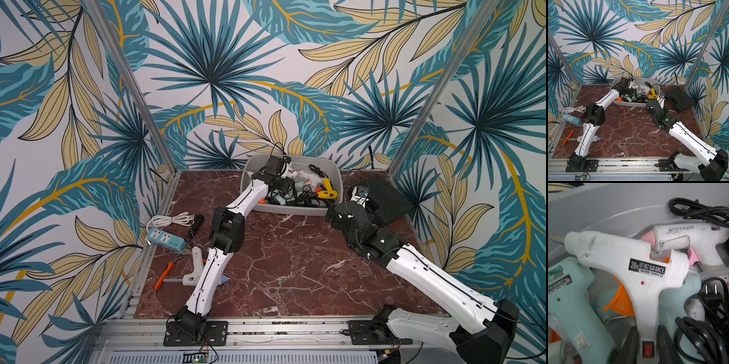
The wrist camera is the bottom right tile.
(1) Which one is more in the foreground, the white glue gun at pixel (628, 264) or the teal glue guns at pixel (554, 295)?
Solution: The white glue gun.
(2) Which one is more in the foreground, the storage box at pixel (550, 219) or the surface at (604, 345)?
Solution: The surface at (604, 345).
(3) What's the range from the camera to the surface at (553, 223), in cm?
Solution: 14.4cm.
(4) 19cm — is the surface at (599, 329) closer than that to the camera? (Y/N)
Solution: Y.
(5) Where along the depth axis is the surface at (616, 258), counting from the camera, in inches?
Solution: 3.1in.
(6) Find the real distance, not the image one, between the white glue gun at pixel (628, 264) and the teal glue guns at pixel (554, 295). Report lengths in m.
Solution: 0.083m.
